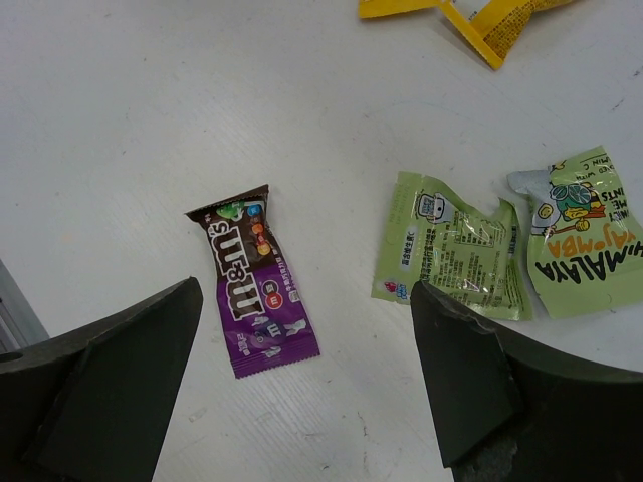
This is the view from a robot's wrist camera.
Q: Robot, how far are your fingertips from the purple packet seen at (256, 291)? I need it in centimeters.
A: About 13 cm.
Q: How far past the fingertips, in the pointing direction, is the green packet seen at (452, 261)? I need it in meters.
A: About 0.08 m.
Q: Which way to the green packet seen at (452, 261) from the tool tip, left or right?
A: Right.
